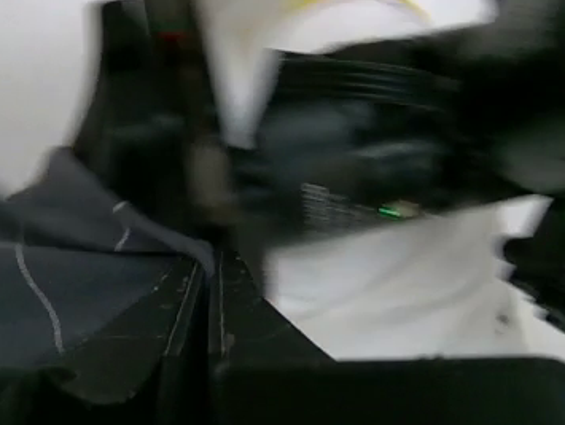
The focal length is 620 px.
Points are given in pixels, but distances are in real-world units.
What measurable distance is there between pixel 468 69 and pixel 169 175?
8.2 centimetres

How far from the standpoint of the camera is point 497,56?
5.90 inches

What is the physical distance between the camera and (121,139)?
14.5 centimetres

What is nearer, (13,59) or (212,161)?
(212,161)

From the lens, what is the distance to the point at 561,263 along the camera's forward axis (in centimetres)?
19.2

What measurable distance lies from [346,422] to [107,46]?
14.0cm

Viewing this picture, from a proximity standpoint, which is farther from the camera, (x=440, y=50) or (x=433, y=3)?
(x=433, y=3)

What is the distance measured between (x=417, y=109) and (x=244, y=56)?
0.180 ft

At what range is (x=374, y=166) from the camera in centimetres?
17.1

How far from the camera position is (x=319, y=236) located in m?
0.187

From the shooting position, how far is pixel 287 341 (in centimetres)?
8.8

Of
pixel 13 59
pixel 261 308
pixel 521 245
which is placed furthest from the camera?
pixel 13 59

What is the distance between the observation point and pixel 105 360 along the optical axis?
8.0cm

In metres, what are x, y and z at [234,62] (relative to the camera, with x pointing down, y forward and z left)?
(-0.034, 0.141, 0.011)

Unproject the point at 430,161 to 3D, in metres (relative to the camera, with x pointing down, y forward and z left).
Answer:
(-0.014, 0.174, -0.040)

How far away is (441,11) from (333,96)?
1.022 ft

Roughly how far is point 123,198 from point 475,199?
0.100 m

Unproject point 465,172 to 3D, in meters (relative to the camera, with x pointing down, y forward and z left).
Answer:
(-0.011, 0.177, -0.050)

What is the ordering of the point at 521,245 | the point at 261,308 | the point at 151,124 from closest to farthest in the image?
the point at 261,308 < the point at 151,124 < the point at 521,245

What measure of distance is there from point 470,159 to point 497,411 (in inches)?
5.84

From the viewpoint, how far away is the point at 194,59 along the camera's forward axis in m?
0.147

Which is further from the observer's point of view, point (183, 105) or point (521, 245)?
point (521, 245)

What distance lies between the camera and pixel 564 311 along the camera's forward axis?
193 mm
